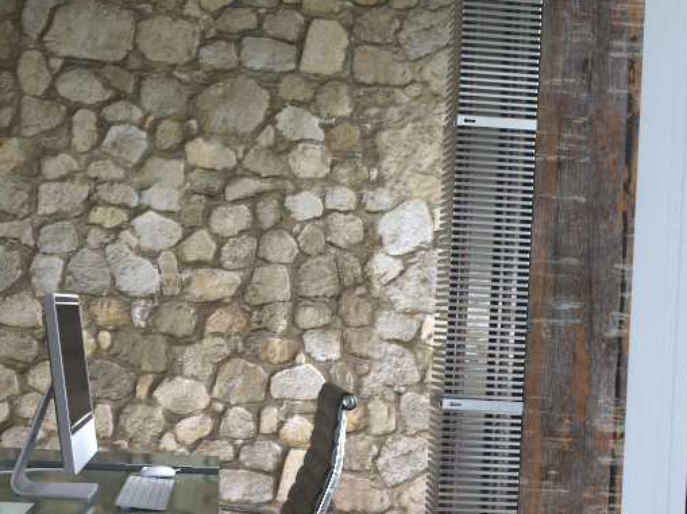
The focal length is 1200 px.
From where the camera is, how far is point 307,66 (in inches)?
184

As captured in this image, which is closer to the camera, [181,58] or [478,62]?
[478,62]

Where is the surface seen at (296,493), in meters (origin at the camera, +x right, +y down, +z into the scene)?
(-0.12, 0.60, 3.02)

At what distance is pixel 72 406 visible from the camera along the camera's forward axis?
2.79m

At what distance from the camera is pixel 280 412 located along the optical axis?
15.1 feet

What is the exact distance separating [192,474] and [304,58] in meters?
1.94

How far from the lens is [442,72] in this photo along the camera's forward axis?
473cm

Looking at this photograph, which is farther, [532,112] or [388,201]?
[388,201]

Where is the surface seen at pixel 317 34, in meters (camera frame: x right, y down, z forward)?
(-0.10, -0.86, 4.67)

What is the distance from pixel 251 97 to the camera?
4641 millimetres

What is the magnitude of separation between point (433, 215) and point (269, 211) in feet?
2.12

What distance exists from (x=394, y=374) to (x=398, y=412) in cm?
15

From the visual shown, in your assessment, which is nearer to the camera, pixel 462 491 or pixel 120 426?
pixel 462 491

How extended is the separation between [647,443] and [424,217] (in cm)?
302

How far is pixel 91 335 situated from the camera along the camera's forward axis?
4538mm

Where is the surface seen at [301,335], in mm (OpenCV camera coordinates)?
(-162, 303, 4616)

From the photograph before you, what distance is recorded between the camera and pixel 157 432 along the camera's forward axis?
455cm

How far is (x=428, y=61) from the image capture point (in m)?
4.72

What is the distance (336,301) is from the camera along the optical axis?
4642mm

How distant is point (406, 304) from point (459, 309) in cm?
299

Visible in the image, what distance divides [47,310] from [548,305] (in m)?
1.40
